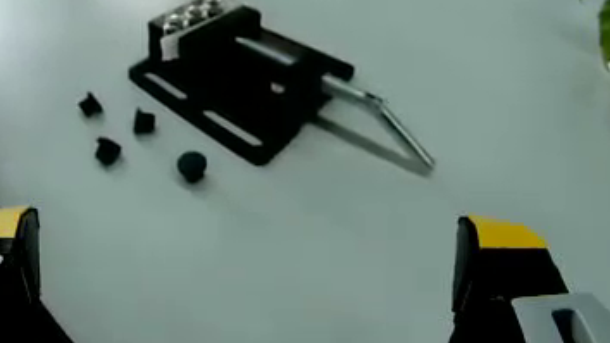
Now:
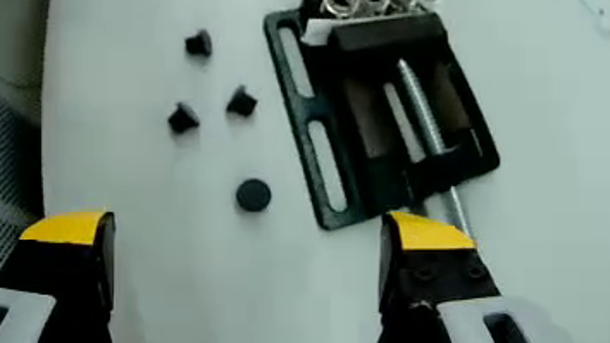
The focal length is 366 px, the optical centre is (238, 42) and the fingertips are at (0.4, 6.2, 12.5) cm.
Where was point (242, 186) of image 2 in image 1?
[180, 161]
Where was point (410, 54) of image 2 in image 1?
[241, 30]
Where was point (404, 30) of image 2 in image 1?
[226, 20]
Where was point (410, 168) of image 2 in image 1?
[285, 96]
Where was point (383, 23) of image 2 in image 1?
[210, 23]
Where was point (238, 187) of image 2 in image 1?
[177, 165]
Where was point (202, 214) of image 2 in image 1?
[161, 202]
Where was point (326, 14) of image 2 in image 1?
[170, 31]
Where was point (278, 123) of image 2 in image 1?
[176, 123]
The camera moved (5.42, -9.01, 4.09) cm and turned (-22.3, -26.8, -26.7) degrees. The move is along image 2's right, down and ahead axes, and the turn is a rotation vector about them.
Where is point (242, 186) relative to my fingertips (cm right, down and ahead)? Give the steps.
In image 1: (180, 161)
Lens distortion: small
With the camera's turn undone = (180, 161) rotated by (22.3, 26.8, 26.7) degrees = (336, 20)
Parallax in y = 20 − 186 = -166 px
Pixels from centre = 20 − 42 = -22 px
Depth = (focal length × move down − pixels from centre × move ahead) ÷ parallax = (366 × (-9.01) − (-22) × 4.09) ÷ (-166) = (-3297.66 − (-89.98)) ÷ (-166) = -3207.68 ÷ (-166) = 19.3 cm
Right of the camera ≈ 0.2 cm
Down from the camera ≈ 8.0 cm
From the fingertips = (right, down, depth) − fingertips = (0.2, 8.0, 19.3) − (0.4, 6.2, 12.5) = (-0.2, 1.8, 6.8) cm
Between the fingers? no
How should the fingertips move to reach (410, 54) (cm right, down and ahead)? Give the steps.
In image 1: (241, 30)
Lens distortion: significant, but it mostly cancels in the depth
With the camera's turn undone = (241, 30) rotated by (22.3, 26.8, 26.7) degrees = (477, -81)
Parallax in y = -81 − 54 = -135 px
Pixels from centre = -81 − 42 = -123 px
Depth = (focal length × move down − pixels from centre × move ahead) ÷ parallax = (366 × (-9.01) − (-123) × 4.09) ÷ (-135) = (-3297.66 − (-503.07)) ÷ (-135) = -2794.59 ÷ (-135) = 20.7 cm
Right of the camera ≈ 10.6 cm
Down from the camera ≈ 0.7 cm
From the fingertips = (right, down, depth) − fingertips = (10.6, 0.7, 20.7) − (0.4, 6.2, 12.5) = (10.2, -5.5, 8.2) cm
Between the fingers? no
